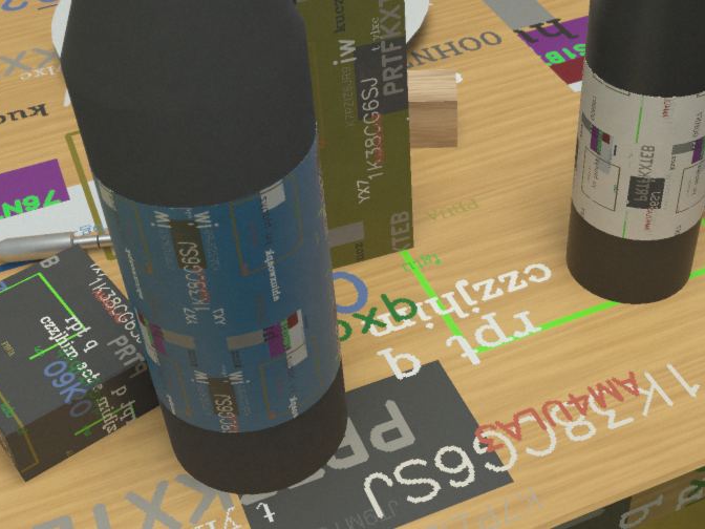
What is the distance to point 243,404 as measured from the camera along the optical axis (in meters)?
0.395

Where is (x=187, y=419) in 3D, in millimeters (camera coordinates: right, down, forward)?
(-63, 59, 409)

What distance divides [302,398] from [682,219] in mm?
187

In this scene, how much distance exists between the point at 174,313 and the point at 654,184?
0.690 ft

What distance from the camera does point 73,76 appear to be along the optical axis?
0.318 meters

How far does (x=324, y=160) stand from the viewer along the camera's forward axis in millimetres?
481

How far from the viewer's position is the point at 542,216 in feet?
1.790

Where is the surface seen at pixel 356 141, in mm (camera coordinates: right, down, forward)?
(2, -55, 480)

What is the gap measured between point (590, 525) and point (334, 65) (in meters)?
0.215

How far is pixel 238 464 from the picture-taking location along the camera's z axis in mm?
419

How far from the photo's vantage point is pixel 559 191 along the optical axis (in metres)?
0.560

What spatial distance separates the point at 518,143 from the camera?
593 mm

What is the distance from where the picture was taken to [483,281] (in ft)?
1.685

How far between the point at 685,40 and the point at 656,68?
15 mm

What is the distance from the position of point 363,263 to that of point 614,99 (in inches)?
6.15

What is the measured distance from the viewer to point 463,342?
0.485 meters

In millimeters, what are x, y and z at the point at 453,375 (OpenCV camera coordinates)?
(45, 49, 472)
